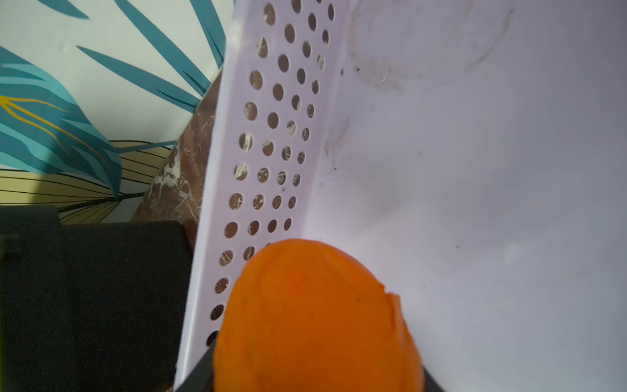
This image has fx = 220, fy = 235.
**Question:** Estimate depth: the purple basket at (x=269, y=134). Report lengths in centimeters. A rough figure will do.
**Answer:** 13 cm

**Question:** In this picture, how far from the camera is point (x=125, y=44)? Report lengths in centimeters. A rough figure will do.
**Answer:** 20 cm

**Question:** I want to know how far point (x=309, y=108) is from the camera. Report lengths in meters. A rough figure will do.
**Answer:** 0.15 m

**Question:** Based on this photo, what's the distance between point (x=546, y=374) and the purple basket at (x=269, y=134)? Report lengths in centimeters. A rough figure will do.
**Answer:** 17 cm

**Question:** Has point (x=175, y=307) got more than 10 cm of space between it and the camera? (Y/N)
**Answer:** Y

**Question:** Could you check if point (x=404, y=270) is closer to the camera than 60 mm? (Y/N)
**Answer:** N

